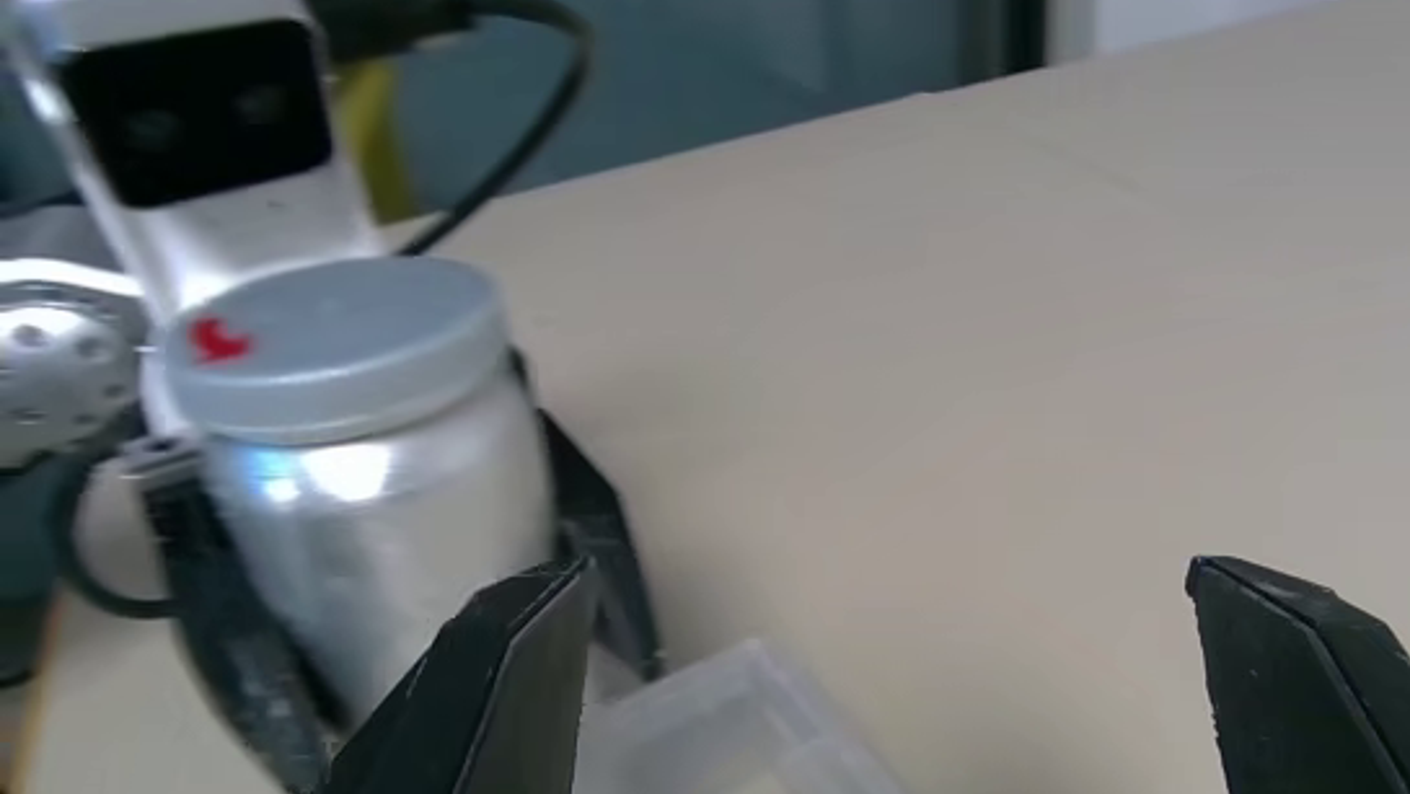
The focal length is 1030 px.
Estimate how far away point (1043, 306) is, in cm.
48.9
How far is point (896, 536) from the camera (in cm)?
36.0
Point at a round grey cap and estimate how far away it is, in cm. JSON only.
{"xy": [353, 347], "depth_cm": 14.3}
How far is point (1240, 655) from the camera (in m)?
0.110
